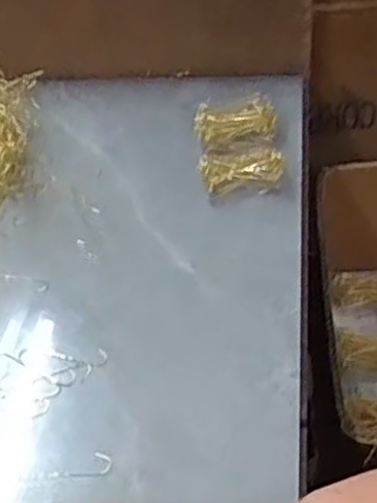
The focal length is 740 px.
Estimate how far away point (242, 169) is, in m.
0.626
